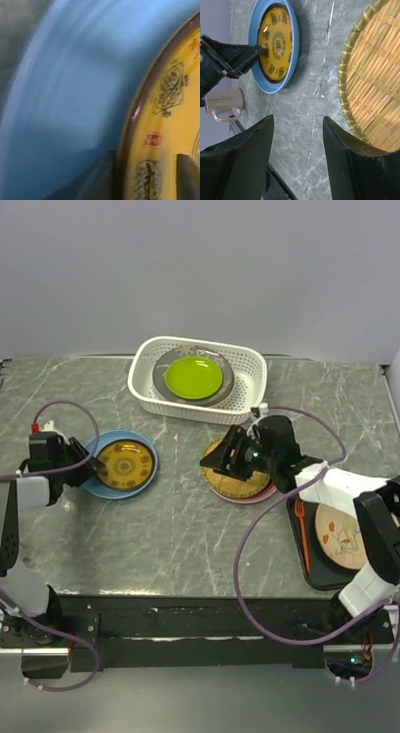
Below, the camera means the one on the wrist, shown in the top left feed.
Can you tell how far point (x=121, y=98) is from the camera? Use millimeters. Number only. 152
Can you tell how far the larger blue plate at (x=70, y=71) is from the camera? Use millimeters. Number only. 141
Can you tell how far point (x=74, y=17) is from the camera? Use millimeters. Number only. 138
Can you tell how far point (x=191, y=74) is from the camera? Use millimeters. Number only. 162
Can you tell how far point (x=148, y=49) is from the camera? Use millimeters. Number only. 153
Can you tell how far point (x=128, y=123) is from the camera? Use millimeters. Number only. 148
